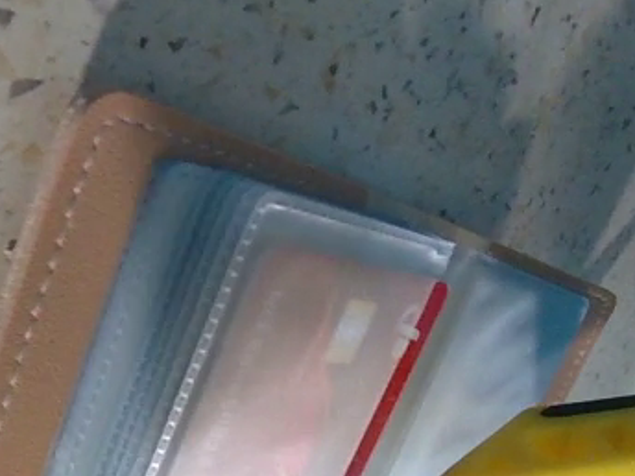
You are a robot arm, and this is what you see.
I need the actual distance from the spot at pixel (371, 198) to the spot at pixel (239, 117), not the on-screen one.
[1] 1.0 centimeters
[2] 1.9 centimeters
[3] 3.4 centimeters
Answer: 3
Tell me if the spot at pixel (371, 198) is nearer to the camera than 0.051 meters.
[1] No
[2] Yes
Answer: 1
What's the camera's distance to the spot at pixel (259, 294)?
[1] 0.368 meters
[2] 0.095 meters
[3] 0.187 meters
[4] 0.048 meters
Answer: 2
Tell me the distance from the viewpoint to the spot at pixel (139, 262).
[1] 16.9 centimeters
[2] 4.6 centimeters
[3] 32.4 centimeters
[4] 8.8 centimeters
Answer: 4
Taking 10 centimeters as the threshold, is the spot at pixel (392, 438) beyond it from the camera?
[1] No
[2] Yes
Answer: 2
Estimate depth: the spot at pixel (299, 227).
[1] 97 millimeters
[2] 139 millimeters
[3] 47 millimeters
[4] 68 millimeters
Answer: 1
